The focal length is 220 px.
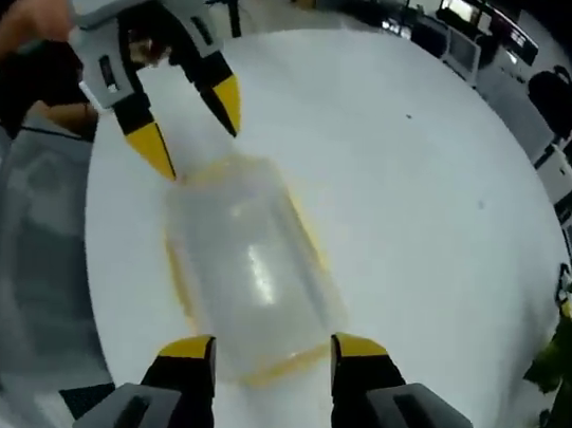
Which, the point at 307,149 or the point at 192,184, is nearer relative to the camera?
the point at 192,184

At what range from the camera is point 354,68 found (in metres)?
0.431

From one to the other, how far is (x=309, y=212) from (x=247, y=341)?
0.155 m

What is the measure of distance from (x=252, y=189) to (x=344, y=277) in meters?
0.146

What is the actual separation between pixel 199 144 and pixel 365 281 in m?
0.283

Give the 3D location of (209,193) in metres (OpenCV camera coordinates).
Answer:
(-0.092, -0.025, 0.261)

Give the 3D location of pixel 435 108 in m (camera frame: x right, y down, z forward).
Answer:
(0.350, -0.252, 0.395)

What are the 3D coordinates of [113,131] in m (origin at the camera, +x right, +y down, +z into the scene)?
(-0.329, -0.170, 0.319)

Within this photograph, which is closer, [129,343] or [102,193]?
[129,343]

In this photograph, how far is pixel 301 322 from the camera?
0.203m

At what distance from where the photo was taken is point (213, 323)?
19.7 cm

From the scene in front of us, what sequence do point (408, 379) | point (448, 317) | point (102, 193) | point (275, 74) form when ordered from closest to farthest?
point (408, 379) < point (448, 317) < point (102, 193) < point (275, 74)

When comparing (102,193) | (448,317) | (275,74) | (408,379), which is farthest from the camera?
(275,74)

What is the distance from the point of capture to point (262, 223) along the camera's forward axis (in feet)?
0.811

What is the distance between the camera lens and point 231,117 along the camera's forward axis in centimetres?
15.6

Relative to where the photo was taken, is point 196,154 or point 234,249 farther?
point 196,154

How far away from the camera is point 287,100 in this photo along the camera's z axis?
13.67 inches

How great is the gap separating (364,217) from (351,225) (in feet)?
0.070

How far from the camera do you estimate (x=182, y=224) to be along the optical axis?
0.242m

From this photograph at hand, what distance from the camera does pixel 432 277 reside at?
228 millimetres

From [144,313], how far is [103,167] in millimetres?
260

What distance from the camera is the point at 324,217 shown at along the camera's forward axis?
254 millimetres

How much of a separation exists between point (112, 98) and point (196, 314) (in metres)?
0.206
